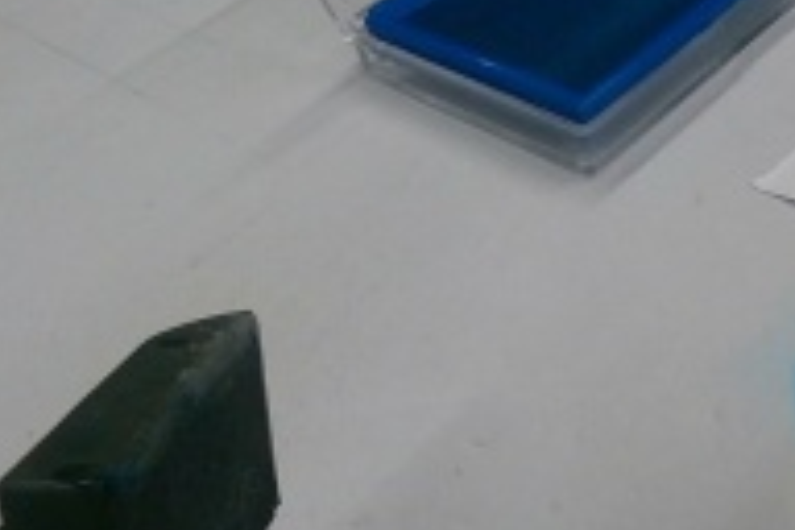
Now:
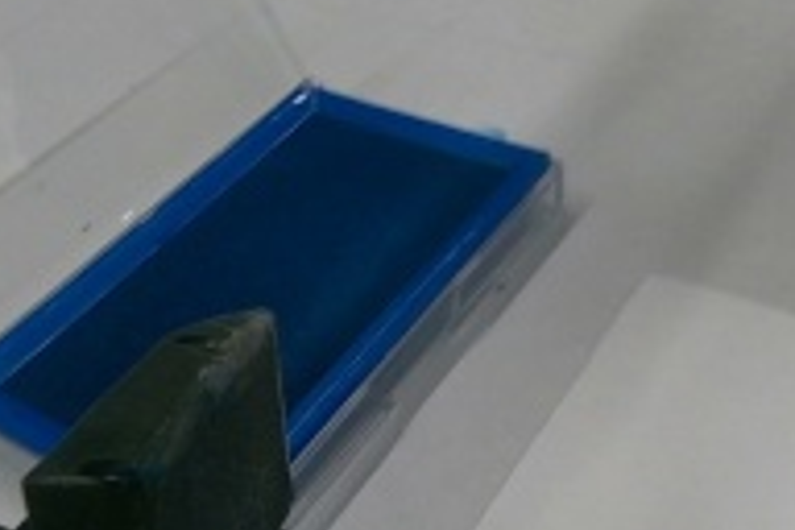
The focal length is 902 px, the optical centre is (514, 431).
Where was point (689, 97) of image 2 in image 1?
out of view
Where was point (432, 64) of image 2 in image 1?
out of view
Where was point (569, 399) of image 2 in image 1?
out of view
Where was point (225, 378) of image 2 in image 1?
on the gripper
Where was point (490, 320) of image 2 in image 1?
out of view
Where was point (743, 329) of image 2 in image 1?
out of view
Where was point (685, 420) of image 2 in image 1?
out of view
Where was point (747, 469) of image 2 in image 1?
out of view
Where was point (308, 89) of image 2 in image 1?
out of view
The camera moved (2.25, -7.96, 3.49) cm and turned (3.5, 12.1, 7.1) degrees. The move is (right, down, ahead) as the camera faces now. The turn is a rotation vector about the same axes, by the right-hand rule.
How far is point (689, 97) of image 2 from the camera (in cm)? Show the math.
Same point in image 1: out of view, so can't triangulate
Depth by eye ~ 27.4 cm
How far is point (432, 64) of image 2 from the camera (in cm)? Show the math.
Same point in image 1: out of view, so can't triangulate
Depth by eye ~ 29.7 cm
